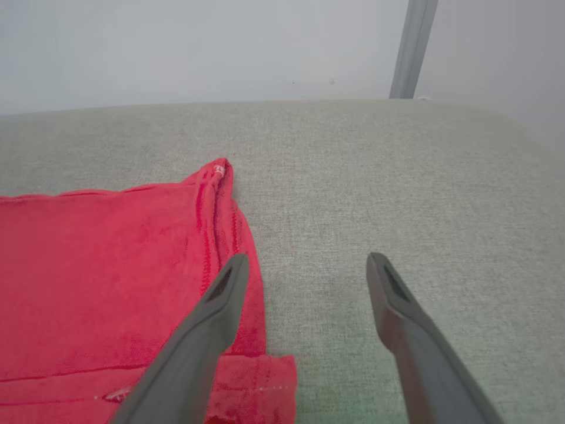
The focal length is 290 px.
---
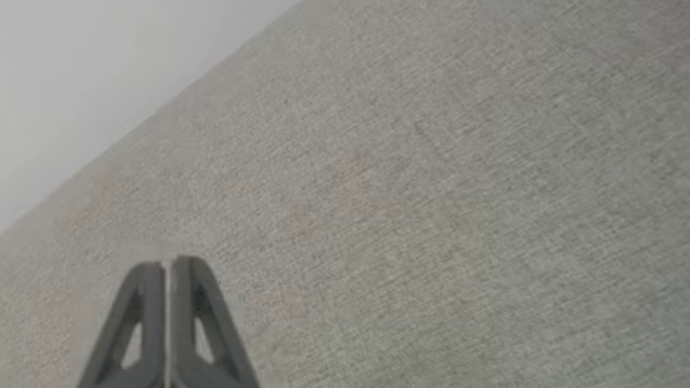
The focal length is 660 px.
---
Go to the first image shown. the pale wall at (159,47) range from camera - 44.9 cm
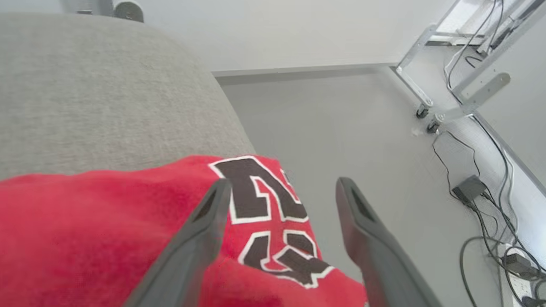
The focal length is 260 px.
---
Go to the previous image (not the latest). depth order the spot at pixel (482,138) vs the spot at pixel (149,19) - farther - the spot at pixel (149,19)
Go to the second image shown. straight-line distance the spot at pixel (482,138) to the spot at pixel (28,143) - 38.7 cm
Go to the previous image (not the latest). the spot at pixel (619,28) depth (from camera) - 25.0 cm
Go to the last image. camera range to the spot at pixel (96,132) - 20.3 cm
